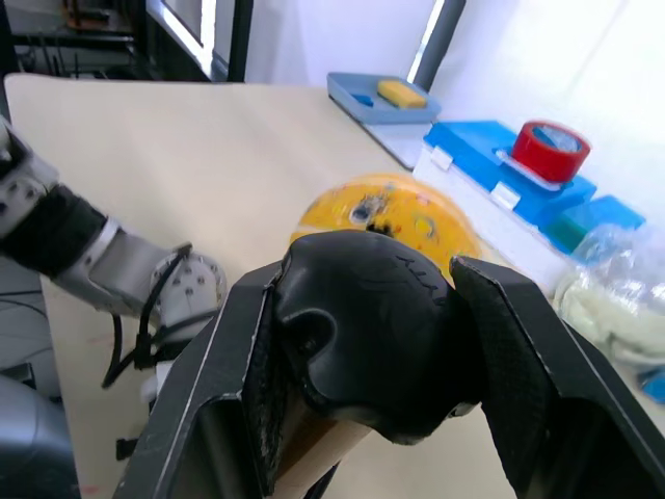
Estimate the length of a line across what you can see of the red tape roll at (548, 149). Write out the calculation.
True size: about 9.2 cm
Edge pixels: (521, 131), (578, 168)
Size in pixels = sqrt((578 - 521)^2 + (168 - 131)^2) = 68 px
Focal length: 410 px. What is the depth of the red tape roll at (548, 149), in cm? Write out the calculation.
Distance from the camera = focal length * true size / size in pixels = 410 * 9.2 / 68 = 55.5 cm
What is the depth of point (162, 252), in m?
0.31
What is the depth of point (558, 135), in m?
0.58
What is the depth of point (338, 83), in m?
0.83
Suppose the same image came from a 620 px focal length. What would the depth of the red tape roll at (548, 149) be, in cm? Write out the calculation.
Distance from the camera = focal length * true size / size in pixels = 620 * 9.2 / 68 = 83.9 cm
